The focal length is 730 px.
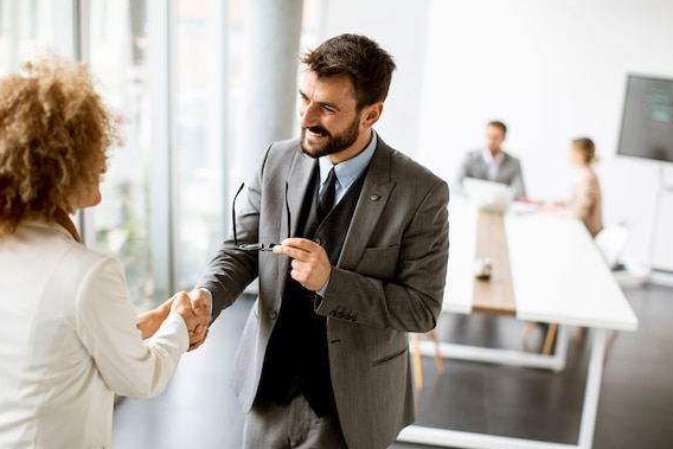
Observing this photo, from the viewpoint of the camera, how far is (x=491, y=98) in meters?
7.67

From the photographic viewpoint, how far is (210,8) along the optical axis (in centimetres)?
575

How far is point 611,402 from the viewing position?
452 cm

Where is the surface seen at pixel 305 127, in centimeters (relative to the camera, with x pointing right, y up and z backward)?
(-9, 26, -199)

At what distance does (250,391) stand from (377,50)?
1.03m

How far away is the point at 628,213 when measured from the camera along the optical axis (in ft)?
24.6

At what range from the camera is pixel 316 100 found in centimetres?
197

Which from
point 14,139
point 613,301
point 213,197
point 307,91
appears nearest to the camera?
point 14,139

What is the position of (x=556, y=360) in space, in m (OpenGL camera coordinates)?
(1.49, -0.92, -4.92)

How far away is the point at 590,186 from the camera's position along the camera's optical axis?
5.77 meters

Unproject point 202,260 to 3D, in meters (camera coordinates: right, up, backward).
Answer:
(-1.12, -0.30, -6.13)

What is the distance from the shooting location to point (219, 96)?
605cm

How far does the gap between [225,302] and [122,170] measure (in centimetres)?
272

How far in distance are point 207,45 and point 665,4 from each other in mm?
4517

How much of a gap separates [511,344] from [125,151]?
9.86 feet

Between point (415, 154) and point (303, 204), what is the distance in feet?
19.6

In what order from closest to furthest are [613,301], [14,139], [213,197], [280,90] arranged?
[14,139]
[613,301]
[280,90]
[213,197]

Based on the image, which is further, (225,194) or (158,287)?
(225,194)

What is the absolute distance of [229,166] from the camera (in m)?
6.33

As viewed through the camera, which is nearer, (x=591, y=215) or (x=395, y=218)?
(x=395, y=218)

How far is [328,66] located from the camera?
1937 mm

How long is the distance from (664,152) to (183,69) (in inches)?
183

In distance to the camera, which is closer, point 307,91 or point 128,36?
point 307,91
